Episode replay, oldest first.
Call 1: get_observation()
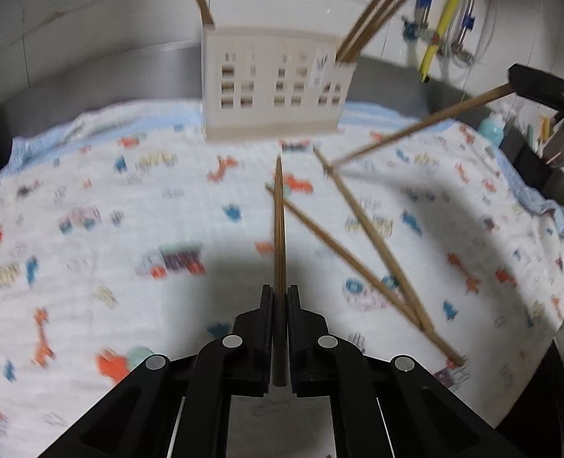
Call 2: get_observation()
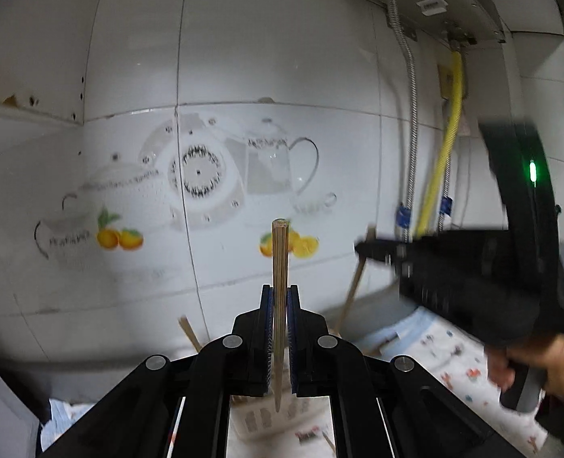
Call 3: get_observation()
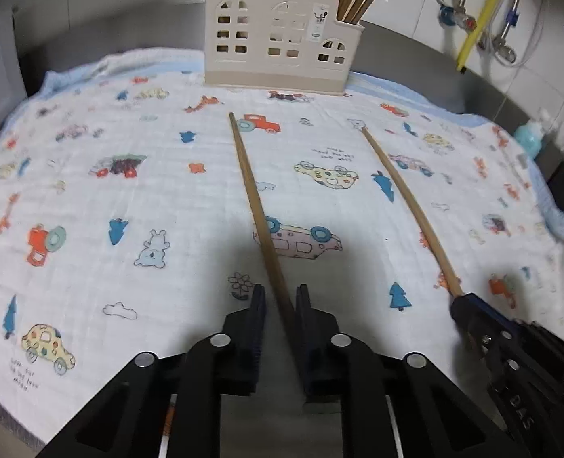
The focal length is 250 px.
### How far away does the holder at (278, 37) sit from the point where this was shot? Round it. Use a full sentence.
From the lens, the holder at (278, 37) is about 22 centimetres away.

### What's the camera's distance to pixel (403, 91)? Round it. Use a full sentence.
The estimated depth of pixel (403, 91) from the camera is 38 centimetres.

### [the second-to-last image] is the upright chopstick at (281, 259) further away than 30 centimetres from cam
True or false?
False

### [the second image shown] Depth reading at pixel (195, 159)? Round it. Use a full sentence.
In camera coordinates, pixel (195, 159) has a depth of 29 centimetres.

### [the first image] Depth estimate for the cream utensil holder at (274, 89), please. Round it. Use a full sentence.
In camera coordinates, the cream utensil holder at (274, 89) has a depth of 25 centimetres.

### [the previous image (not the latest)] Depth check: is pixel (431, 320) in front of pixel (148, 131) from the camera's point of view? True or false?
False

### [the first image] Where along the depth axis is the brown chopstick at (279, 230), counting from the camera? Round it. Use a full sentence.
The camera depth at the brown chopstick at (279, 230) is 20 centimetres.

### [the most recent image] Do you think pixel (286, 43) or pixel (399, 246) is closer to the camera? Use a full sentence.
Of the two, pixel (286, 43) and pixel (399, 246), the one nearest the camera is pixel (399, 246).

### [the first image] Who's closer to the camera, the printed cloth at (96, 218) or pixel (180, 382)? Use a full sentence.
In the comparison between the printed cloth at (96, 218) and pixel (180, 382), the closer to the camera is pixel (180, 382).

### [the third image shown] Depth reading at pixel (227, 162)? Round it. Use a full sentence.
In camera coordinates, pixel (227, 162) has a depth of 19 centimetres.

